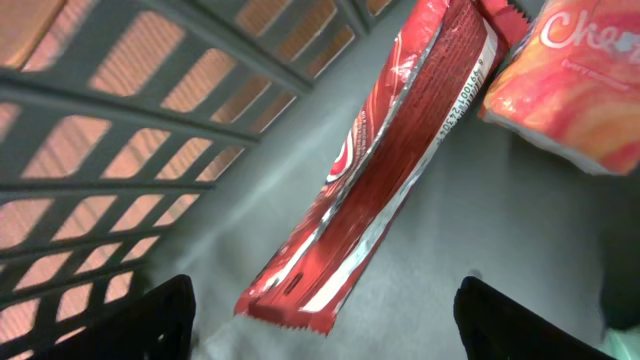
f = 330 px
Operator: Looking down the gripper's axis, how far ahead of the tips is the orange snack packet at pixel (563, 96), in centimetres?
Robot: 4cm
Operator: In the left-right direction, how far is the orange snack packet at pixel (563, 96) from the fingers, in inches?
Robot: 3in to the right
